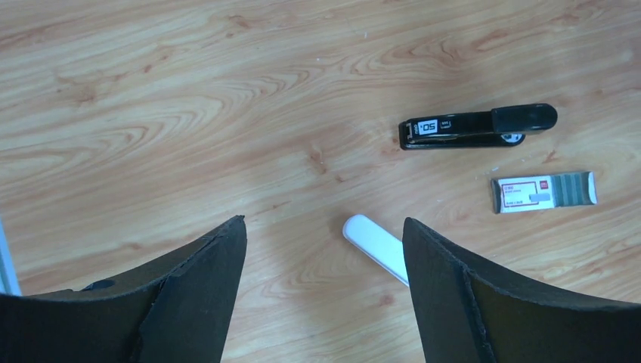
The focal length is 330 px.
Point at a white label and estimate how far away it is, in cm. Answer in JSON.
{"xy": [526, 192], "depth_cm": 37.2}
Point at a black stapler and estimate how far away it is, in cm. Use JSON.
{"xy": [497, 128], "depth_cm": 32.5}
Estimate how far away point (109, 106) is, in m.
0.345
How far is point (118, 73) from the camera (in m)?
0.349
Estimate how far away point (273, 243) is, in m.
0.350
